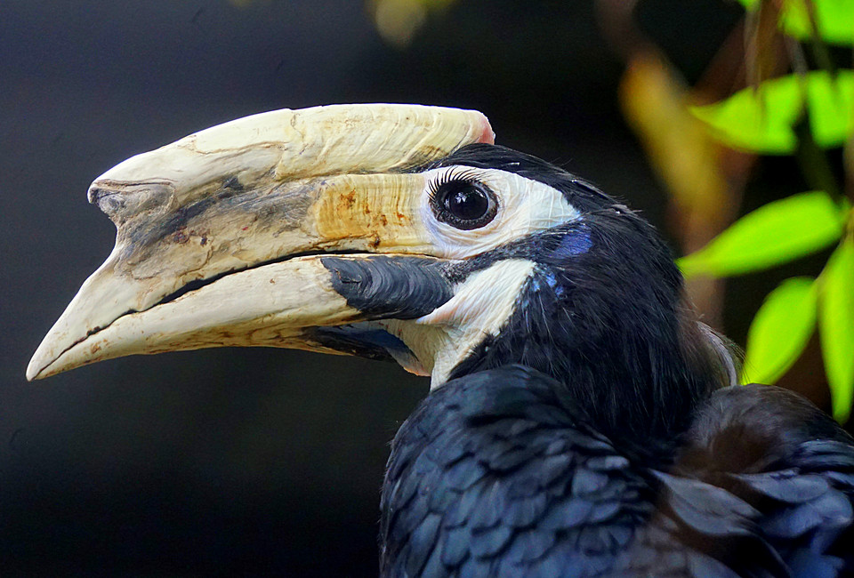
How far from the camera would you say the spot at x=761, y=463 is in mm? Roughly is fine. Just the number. 429
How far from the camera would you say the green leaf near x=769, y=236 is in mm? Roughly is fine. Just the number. 352
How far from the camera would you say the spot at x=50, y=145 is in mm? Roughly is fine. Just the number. 525
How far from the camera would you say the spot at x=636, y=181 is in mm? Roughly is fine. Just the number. 508
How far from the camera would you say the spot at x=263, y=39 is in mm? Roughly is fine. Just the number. 525
